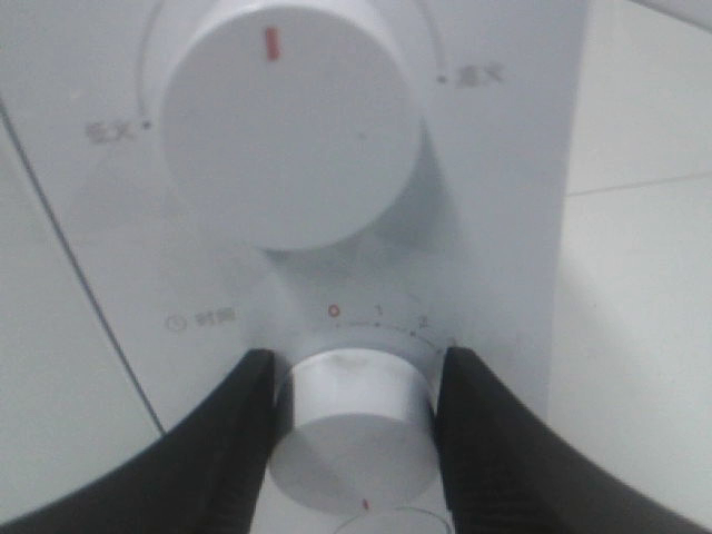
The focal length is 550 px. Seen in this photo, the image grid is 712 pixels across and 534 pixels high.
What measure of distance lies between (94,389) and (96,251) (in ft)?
0.117

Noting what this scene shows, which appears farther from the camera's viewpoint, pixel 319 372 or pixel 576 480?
pixel 319 372

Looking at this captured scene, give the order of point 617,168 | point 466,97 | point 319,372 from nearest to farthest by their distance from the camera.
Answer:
point 466,97
point 319,372
point 617,168

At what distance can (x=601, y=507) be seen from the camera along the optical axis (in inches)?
2.64

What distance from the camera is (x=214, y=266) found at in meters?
0.102

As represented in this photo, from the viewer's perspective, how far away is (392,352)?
0.118 m

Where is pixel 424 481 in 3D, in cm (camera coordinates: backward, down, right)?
(-11.5, 4.8, 1.4)

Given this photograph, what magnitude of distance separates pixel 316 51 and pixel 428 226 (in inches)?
1.71

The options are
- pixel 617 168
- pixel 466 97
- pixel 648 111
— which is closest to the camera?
pixel 466 97

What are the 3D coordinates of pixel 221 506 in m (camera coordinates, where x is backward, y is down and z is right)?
(-0.074, 0.034, -0.018)

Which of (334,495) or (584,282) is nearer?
(334,495)

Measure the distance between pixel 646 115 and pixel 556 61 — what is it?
42.6 centimetres

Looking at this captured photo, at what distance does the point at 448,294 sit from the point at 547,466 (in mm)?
40

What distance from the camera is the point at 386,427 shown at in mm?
107

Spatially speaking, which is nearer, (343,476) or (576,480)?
(576,480)

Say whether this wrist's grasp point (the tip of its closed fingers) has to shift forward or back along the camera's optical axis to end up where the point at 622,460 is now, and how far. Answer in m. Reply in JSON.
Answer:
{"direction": "forward", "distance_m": 0.097}

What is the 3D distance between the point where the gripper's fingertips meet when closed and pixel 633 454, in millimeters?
154

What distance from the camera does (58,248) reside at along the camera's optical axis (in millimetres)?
97

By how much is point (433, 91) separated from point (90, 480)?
11.8 centimetres

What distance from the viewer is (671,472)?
210mm

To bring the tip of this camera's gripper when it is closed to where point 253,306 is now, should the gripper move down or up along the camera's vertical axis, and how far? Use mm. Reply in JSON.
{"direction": "up", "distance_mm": 20}

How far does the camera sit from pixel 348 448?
0.109m

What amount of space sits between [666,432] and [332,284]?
7.36 inches

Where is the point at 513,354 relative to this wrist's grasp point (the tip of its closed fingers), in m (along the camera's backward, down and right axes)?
(-0.003, -0.007, 0.034)

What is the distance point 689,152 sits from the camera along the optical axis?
1.306 feet

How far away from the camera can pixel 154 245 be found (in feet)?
0.322

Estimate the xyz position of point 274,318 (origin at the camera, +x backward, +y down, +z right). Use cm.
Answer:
(-11.0, 1.4, -1.6)
